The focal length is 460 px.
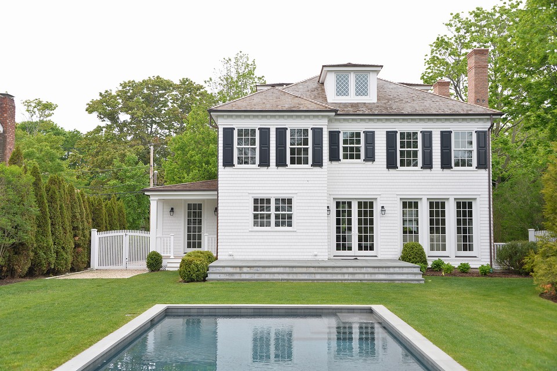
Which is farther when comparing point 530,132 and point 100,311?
point 530,132

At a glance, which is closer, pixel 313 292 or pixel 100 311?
pixel 100 311

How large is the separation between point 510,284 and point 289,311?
26.5ft

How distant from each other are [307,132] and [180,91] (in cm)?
2614

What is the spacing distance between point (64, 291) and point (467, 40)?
83.3ft

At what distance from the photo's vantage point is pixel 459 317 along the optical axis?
8.98 metres

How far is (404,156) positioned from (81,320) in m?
12.7

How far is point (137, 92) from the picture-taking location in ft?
129

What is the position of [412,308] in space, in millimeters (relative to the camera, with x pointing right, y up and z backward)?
(2921, -2674, -10031)

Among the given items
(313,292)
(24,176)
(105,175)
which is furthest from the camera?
(105,175)

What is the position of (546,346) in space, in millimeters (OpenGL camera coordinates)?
(3992, -2399, -6832)

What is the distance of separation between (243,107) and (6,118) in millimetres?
12266

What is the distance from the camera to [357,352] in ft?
23.5

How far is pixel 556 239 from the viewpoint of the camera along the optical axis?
12461 millimetres

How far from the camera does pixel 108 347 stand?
653 cm

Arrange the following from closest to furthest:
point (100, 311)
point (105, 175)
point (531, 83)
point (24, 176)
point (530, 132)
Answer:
point (100, 311)
point (24, 176)
point (531, 83)
point (530, 132)
point (105, 175)

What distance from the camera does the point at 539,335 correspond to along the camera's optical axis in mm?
7605

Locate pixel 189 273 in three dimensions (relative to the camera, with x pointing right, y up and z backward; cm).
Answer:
(-274, -270, -1413)

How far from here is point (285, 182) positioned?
16.6 m

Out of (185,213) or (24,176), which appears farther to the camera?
(185,213)

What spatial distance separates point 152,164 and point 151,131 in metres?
11.6

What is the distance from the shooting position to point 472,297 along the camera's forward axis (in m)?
11.5

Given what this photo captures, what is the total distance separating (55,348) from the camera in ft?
21.3
